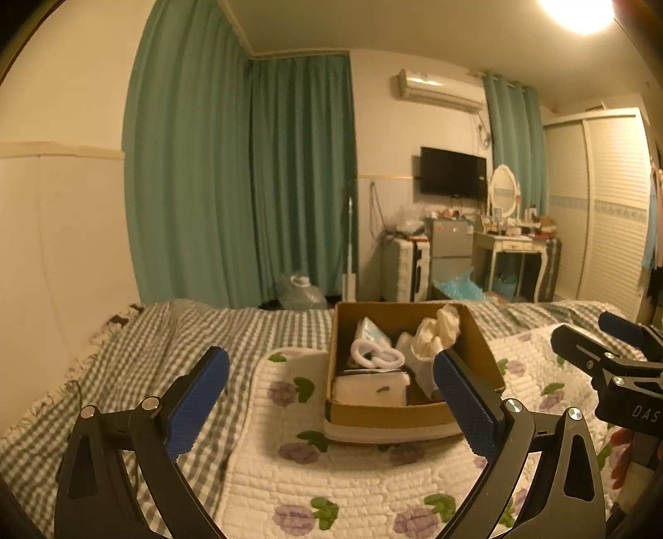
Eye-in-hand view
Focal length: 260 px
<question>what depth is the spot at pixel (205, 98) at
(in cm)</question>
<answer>I'd estimate 101.6 cm.</answer>
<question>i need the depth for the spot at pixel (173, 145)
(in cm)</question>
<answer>82.0 cm or so.</answer>
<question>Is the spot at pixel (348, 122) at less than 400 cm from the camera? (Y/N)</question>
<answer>Y.</answer>
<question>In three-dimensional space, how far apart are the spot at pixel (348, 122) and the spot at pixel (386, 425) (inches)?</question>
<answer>About 90.5 in apart.</answer>
